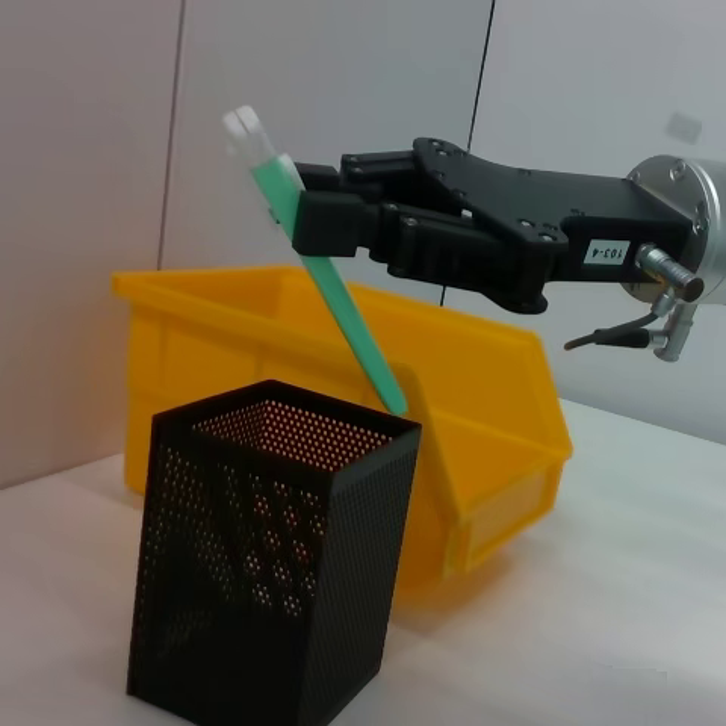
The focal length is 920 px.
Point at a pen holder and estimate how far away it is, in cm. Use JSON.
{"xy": [277, 499], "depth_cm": 30.1}
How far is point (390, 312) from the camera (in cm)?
54.9
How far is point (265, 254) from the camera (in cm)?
63.4
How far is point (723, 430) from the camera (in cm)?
84.3
